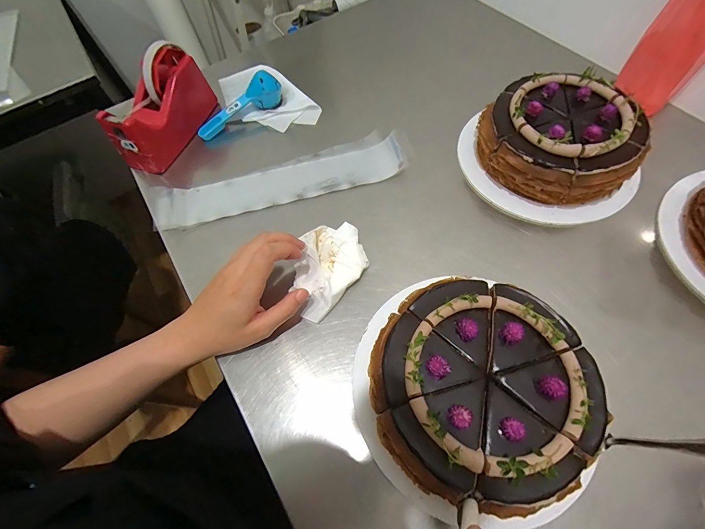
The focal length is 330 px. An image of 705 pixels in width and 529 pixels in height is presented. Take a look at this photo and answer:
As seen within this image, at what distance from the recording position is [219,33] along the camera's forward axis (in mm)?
1171

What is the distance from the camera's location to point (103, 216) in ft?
3.51

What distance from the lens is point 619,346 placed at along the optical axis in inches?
12.24

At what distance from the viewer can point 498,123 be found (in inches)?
14.80

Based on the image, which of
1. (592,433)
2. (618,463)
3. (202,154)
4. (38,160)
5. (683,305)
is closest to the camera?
(592,433)

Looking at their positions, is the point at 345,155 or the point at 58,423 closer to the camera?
the point at 58,423

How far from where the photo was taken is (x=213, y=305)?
298 mm

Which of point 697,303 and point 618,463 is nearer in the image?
point 618,463

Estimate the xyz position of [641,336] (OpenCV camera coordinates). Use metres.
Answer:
(0.277, 0.069, 0.314)

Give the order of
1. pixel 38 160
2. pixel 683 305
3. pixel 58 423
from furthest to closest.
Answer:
pixel 38 160, pixel 683 305, pixel 58 423

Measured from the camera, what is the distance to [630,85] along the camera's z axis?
430 mm

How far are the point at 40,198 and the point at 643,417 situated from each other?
1.55 m

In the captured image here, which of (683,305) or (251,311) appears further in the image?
(683,305)

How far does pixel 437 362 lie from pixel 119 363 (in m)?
0.29

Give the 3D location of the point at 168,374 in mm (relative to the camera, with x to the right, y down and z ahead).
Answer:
(-173, 103, 306)

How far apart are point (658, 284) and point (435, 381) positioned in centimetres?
27.7

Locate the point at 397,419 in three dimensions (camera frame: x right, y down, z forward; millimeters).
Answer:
(34, 118, 248)

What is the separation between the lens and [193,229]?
1.333 feet

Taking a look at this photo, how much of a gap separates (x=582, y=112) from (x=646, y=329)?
249mm

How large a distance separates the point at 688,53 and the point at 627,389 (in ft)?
1.33

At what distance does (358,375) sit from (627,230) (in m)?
0.34

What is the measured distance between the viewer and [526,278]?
13.71 inches

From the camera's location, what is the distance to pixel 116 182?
1283mm
